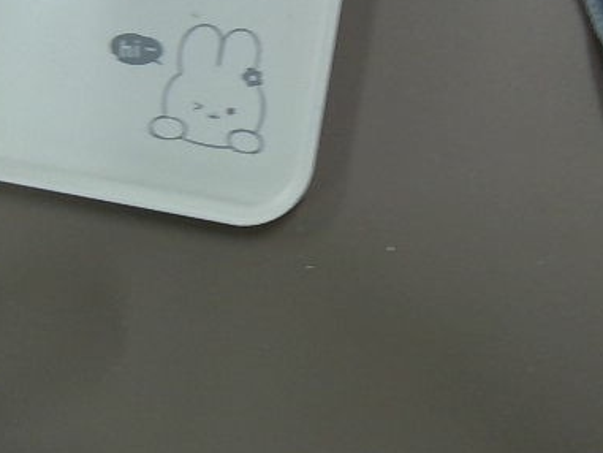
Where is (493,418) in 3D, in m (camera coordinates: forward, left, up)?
(0.363, -0.094, -0.094)

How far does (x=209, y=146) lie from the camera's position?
1.248 feet

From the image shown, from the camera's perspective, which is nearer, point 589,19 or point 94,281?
point 589,19

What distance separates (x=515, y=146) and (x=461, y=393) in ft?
0.411

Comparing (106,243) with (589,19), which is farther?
(106,243)

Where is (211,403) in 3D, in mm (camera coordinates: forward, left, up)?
(386, 45, -89)

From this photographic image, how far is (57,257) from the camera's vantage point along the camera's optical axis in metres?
0.397

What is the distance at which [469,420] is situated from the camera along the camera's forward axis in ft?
1.196

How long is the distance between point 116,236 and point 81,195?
0.028 meters

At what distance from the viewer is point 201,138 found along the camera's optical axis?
38.1 cm

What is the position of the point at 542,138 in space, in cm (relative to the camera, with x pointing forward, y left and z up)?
(35.3, -11.9, 4.3)

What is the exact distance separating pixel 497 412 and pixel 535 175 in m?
0.118

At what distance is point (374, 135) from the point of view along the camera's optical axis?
0.367 m

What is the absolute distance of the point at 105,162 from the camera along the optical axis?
1.280ft

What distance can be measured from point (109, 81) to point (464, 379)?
0.237 meters

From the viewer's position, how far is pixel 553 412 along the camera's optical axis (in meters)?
0.358

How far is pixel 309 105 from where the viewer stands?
370 mm

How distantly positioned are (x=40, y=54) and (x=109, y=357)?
163 millimetres

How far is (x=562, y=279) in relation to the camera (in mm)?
354

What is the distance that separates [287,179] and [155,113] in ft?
0.255

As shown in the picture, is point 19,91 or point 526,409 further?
point 19,91
